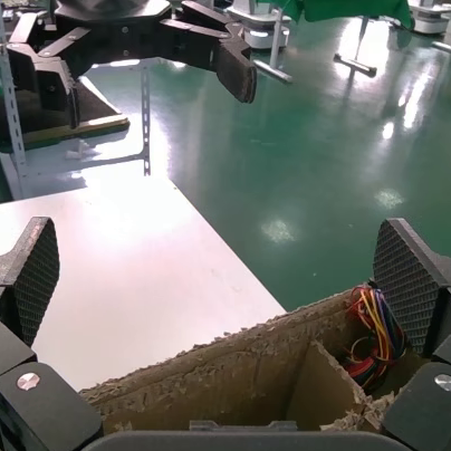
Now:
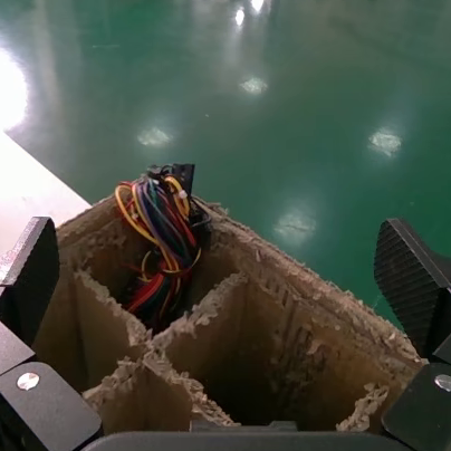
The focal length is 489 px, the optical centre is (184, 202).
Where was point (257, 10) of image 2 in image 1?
[406, 130]
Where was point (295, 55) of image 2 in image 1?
[445, 181]
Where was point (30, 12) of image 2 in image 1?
[192, 101]
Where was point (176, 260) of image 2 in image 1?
[390, 352]
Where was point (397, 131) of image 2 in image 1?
out of view
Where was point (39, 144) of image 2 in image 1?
hidden
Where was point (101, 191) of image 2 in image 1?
hidden
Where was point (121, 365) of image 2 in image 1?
[345, 412]
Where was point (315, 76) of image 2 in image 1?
out of view
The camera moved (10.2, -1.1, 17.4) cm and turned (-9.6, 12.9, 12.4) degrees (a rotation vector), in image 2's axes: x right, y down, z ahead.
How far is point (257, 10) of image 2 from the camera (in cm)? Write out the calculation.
Match in image 1: (406, 130)
Lens distortion: small
Corrected for the turn = (406, 130) rotated by (9.6, -12.9, -12.4) degrees = (263, 18)
Parallax in y = 18 - 10 = 8 px, too small to triangulate
Depth ≈ 310.6 cm
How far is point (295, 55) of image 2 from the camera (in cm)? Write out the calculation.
Match in image 1: (445, 181)
Lens distortion: small
Corrected for the turn = (445, 181) rotated by (9.6, -12.9, -12.4) degrees = (304, 62)
Parallax in x = 304 - 295 = 9 px, too small to triangulate
Depth ≈ 263.5 cm
